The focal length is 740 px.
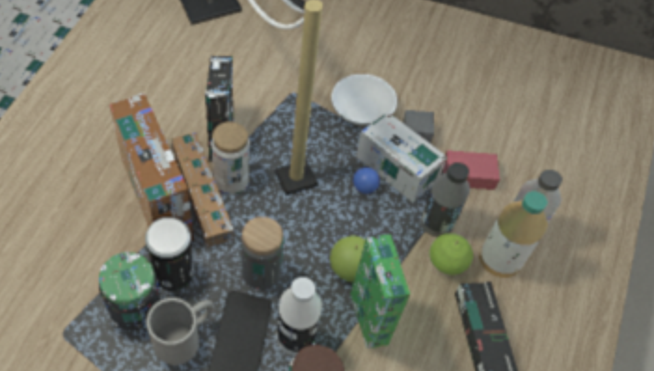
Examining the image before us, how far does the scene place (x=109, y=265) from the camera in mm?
1037

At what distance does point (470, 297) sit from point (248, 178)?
395mm

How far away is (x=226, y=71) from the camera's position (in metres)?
1.17

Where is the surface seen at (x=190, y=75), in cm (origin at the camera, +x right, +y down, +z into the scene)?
(-26.0, -21.2, 139.2)

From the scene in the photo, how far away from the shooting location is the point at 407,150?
4.081 feet

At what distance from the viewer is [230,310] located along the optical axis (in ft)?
3.68

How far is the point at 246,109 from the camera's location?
135.7cm

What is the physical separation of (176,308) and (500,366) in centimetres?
46.1

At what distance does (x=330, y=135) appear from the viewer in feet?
4.39

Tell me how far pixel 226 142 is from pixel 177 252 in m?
0.20

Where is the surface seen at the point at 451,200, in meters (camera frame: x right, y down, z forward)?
(0.181, 0.022, 1.153)

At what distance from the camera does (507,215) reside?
3.677 feet

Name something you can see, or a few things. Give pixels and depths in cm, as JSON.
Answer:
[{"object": "box", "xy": [149, 163], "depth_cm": 108.2}, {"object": "jar", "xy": [129, 289], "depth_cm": 101.9}, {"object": "can", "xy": [170, 252], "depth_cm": 104.0}]

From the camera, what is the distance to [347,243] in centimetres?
114.6
